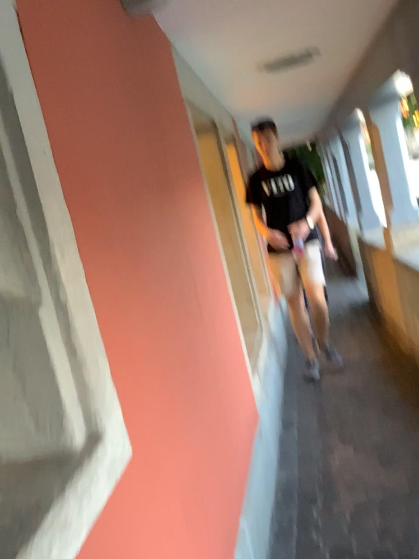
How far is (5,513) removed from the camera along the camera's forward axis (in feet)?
3.59

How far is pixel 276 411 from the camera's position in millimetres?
4106

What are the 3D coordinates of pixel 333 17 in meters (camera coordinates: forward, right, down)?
(3.47, 0.59, -1.24)

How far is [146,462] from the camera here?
1.57 metres

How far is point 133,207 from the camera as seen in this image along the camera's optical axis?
6.24 feet

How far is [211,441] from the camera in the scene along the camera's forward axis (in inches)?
91.0

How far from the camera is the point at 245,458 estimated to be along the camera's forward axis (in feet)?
9.56

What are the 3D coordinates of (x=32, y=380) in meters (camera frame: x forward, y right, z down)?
(1.29, -0.31, 0.18)

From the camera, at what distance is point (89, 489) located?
4.00ft

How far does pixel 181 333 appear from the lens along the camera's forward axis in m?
2.19

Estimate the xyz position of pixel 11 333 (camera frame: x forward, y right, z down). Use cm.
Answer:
(129, -35, 10)

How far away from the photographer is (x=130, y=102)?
2.10m

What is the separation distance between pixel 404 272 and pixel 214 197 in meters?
1.46

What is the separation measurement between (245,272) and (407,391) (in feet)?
4.15

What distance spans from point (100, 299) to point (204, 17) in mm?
1853

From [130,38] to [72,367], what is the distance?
128 cm
